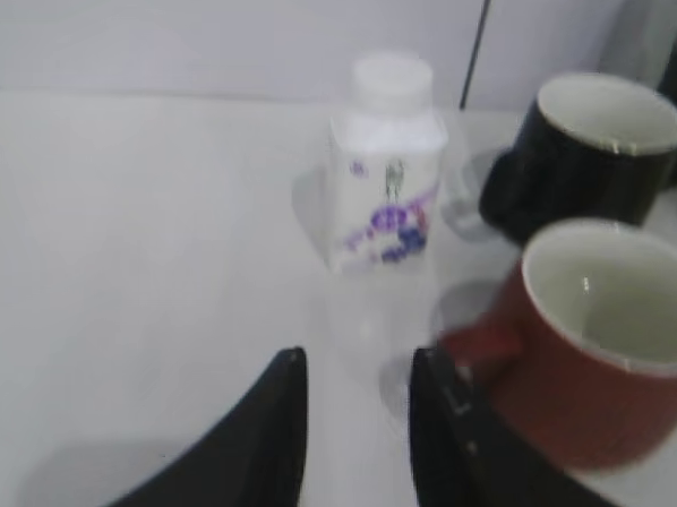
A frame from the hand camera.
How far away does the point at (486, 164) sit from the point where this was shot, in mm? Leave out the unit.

407

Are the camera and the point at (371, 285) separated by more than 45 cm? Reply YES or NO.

NO

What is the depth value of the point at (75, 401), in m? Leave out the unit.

0.260

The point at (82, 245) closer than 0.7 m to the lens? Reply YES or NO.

YES

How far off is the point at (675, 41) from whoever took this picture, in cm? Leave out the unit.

34.9

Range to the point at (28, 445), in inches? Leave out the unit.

9.6

